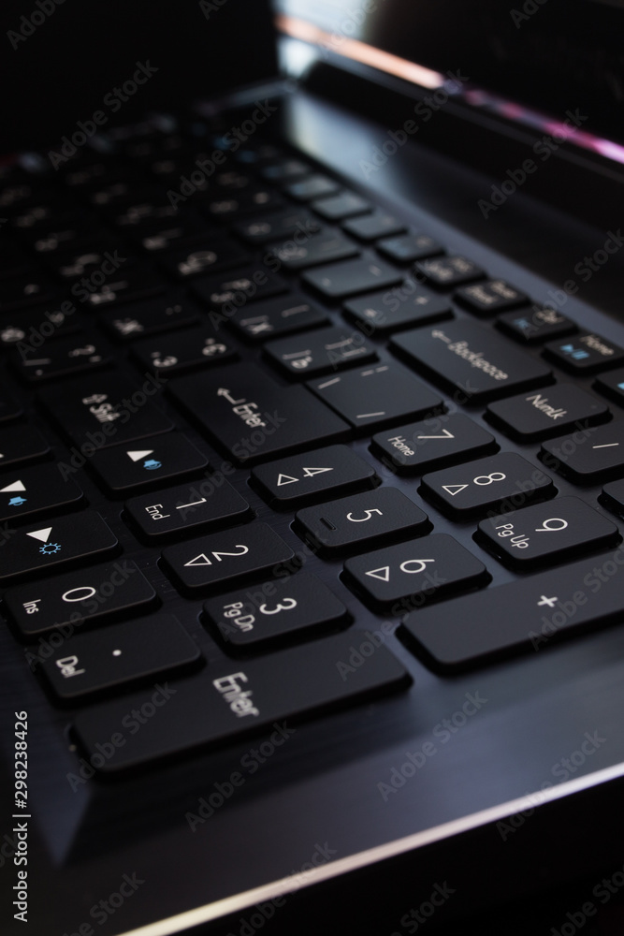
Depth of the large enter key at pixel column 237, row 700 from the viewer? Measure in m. 0.155 m
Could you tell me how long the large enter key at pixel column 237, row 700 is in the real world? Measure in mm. 31 mm
